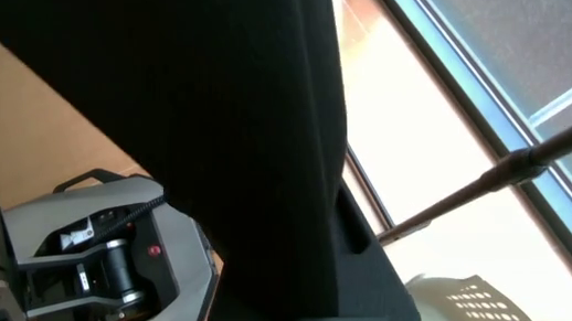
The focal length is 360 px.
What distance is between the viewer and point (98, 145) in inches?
48.81

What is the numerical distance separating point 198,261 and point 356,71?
0.862 metres

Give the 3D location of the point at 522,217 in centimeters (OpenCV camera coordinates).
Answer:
(75.1, 18.3, 117.5)

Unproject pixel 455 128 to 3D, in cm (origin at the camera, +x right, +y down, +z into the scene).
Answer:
(56.4, -10.7, 122.6)

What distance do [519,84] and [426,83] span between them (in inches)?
11.26

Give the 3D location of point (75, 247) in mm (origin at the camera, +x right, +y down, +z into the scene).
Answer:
(-568, 236, 923)

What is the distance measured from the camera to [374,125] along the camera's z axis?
1.244 m

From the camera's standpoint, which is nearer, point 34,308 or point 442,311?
point 34,308

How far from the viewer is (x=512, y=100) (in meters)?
1.220

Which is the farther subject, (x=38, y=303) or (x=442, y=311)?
(x=442, y=311)

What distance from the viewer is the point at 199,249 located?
0.886m

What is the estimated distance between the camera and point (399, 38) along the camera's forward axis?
4.412 ft

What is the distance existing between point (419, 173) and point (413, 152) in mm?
73

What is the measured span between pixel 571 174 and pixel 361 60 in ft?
2.483

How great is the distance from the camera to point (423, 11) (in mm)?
1325

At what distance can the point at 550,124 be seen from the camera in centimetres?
116.3

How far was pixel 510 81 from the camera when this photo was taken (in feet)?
4.026

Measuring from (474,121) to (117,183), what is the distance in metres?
1.158

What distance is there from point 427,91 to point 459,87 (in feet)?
0.336

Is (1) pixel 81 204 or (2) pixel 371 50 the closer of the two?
(1) pixel 81 204

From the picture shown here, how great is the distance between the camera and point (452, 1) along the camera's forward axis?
4.334ft
